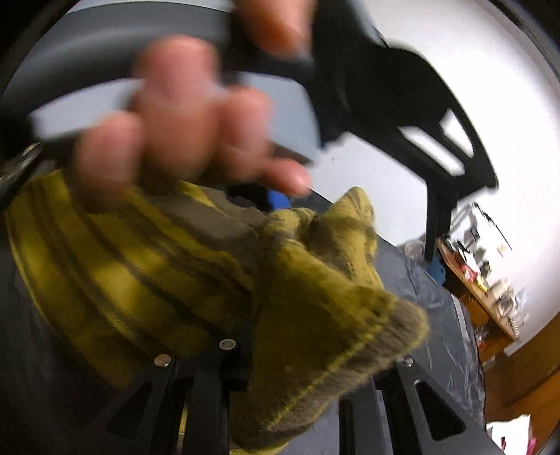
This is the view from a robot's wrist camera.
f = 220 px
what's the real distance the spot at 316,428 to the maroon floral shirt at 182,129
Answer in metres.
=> No maroon floral shirt in this image
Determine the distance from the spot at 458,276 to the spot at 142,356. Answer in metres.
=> 1.586
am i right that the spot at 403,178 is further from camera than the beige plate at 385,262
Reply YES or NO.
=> No beige plate visible
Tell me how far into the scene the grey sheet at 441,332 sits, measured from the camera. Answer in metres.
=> 0.342
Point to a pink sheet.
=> Not found
